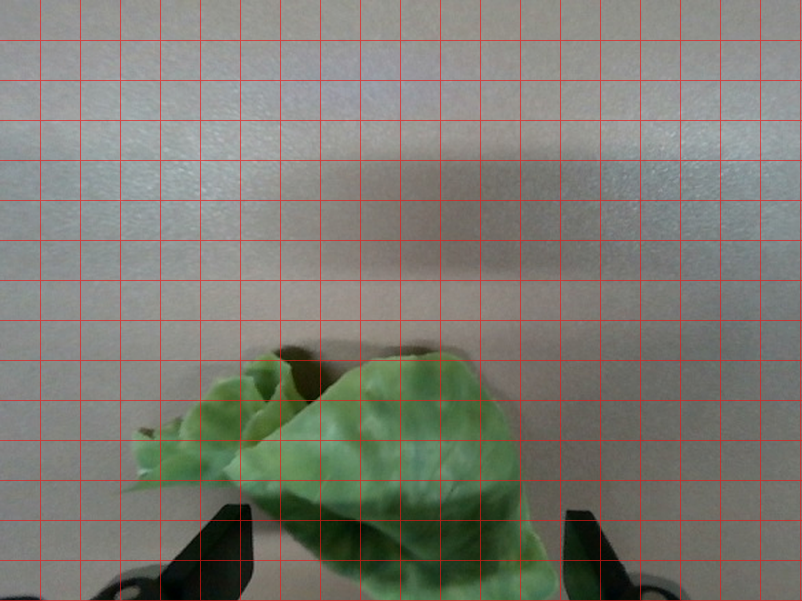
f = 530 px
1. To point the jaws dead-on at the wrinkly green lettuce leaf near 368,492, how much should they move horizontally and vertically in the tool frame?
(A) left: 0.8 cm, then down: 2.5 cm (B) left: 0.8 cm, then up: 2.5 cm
B
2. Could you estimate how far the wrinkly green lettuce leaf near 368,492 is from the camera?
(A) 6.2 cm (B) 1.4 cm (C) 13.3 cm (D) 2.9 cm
C
